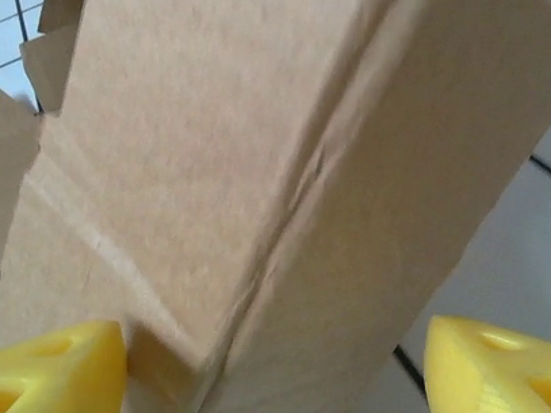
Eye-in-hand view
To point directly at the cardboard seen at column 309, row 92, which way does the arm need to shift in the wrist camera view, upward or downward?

up

